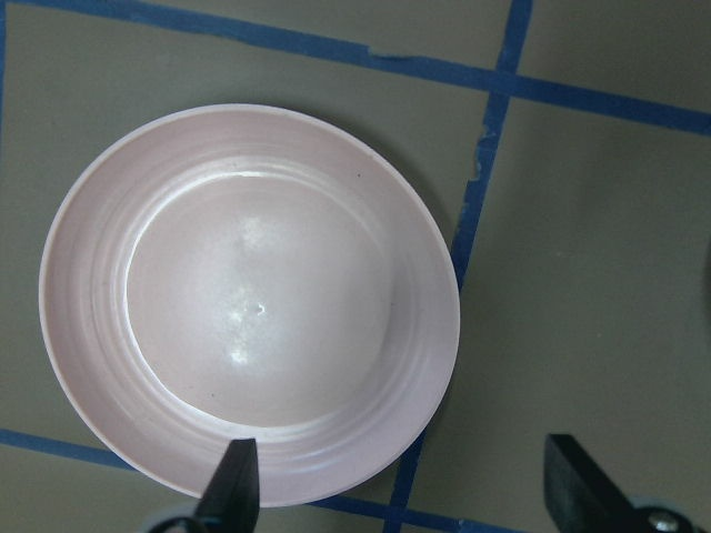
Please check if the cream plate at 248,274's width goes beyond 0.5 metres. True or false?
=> false
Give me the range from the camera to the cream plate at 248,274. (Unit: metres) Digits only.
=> 0.265
